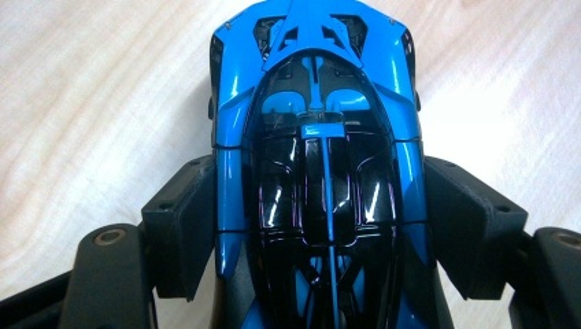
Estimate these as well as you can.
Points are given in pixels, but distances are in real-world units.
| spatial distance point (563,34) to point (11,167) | 29.0 centimeters |
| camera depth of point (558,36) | 15.7 centimeters |
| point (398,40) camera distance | 8.9 centimeters |
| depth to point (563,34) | 15.8 centimeters |
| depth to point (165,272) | 6.8 centimeters |
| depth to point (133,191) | 14.2 centimeters |
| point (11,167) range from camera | 14.3 centimeters |
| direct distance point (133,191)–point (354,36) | 11.9 centimeters |
